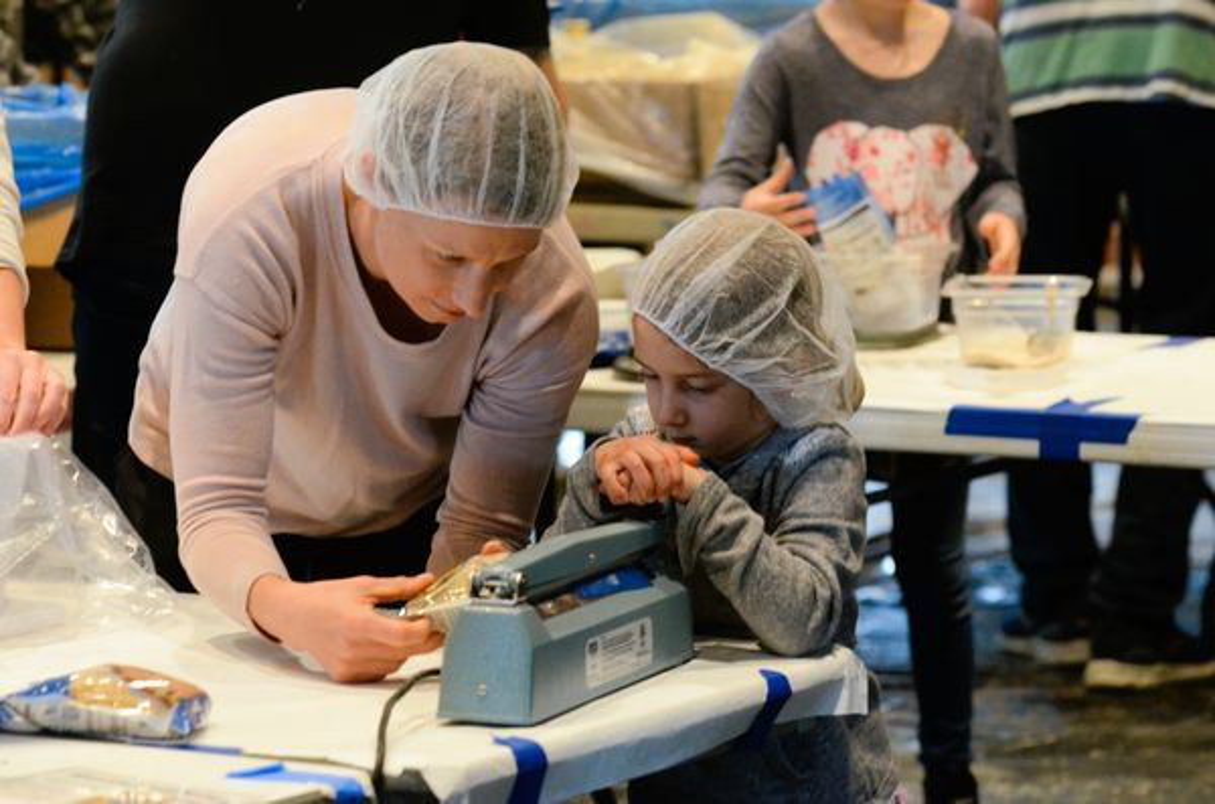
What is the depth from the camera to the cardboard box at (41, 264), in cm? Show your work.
Edge pixels: (50, 203), (48, 351)
True span across the line of sight: about 23.5 cm
Apparent span = sqrt((50 - 48)^2 + (351 - 203)^2) = 148 px
Focal length: about 3020 px
Distance from the camera = focal length * true span / apparent span = 3020 * 23.5 / 148 = 479.5 cm
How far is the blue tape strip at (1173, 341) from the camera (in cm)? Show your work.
Edge pixels: (1148, 346), (1205, 337)
True span across the line of sight: about 8.5 cm
Apparent span = sqrt((1205 - 1148)^2 + (346 - 337)^2) = 58 px
Distance from the camera = focal length * true span / apparent span = 3020 * 8.5 / 58 = 442.6 cm
